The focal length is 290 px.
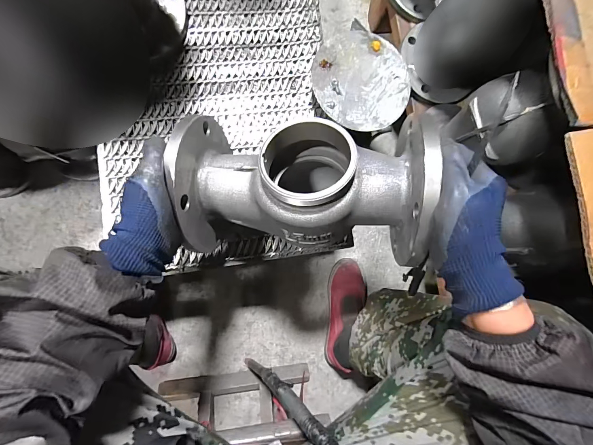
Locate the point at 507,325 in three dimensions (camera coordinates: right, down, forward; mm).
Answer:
(165, 81, 226)

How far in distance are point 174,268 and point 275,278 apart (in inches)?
10.41

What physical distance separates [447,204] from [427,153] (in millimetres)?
54

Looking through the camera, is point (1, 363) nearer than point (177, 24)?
Yes

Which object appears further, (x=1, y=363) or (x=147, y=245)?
(x=147, y=245)

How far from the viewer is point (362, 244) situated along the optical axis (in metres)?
0.705

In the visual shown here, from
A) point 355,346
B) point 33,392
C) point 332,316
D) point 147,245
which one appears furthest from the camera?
point 332,316

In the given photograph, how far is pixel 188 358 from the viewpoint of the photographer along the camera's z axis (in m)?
0.631

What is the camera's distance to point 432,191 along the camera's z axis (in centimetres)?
25.8

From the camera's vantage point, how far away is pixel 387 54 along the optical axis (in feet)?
1.579

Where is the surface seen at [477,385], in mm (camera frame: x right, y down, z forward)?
(142, 128, 227)

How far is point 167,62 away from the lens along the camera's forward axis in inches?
18.63

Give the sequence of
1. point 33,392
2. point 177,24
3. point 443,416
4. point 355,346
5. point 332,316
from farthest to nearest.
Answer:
point 332,316 > point 355,346 > point 177,24 > point 443,416 > point 33,392

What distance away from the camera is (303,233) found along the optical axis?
1.050 ft

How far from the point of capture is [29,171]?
1.947 ft

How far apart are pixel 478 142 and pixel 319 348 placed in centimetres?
52.8

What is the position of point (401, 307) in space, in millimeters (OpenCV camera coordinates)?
(183, 148, 501)

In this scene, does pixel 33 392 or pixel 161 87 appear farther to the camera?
pixel 161 87

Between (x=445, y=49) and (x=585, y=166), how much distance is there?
1.161ft

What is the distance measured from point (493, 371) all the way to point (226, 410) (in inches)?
23.50

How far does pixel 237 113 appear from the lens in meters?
0.487

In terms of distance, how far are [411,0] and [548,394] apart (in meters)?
0.682

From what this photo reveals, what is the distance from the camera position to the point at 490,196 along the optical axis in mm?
234
